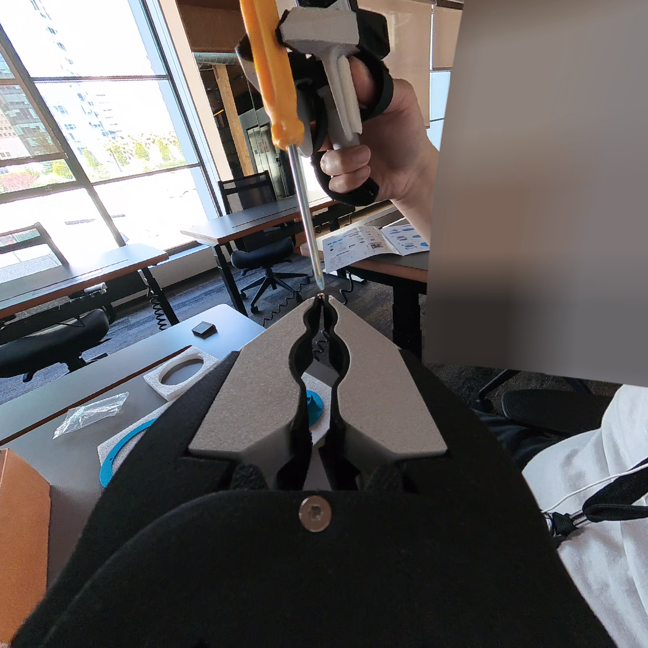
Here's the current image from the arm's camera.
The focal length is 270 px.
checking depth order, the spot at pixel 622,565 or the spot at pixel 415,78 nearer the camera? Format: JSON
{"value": "spot at pixel 622,565"}

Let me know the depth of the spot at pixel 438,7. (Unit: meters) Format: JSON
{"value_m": 4.562}

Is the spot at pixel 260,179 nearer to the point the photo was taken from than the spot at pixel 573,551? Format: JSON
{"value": false}

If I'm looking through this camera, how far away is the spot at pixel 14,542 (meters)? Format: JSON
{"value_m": 0.276}

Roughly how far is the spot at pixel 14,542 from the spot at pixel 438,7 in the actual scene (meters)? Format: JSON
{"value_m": 7.348}

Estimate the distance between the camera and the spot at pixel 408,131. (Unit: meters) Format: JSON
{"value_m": 0.222}

